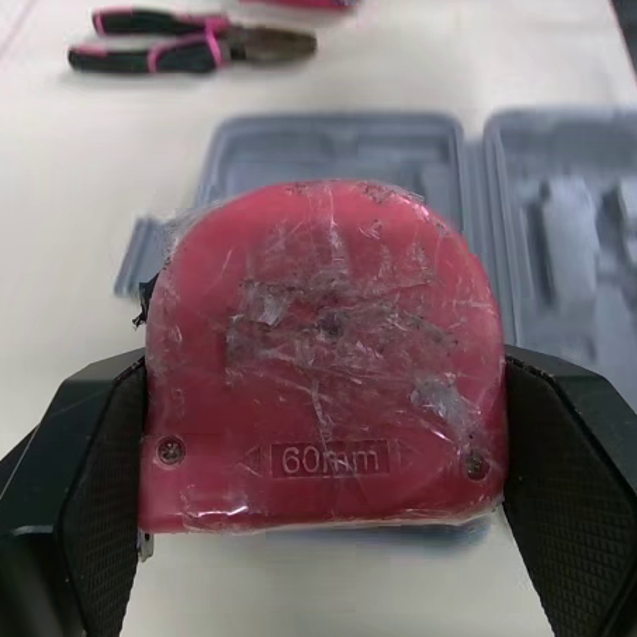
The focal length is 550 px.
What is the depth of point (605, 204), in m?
0.24
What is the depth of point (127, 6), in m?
0.40
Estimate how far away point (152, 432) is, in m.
0.09
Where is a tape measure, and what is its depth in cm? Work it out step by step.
Pixel: (329, 356)
Edge pixels: (147, 359), (503, 351)
Span in the image = √((503 − 147)² + (359 − 351)²) = 356 px
Real span ≈ 5.7 cm
Depth = focal length × real span / span in the image = 550 × 5.7 / 356 = 8.8 cm
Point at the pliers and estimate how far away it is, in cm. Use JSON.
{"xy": [193, 47], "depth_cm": 32.8}
